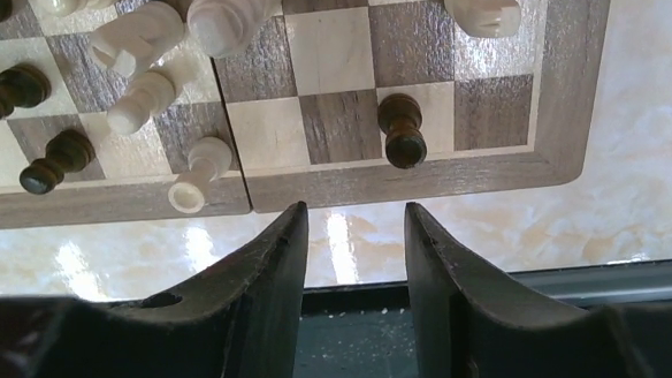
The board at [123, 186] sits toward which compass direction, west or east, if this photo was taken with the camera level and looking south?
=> east
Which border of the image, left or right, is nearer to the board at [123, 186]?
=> left
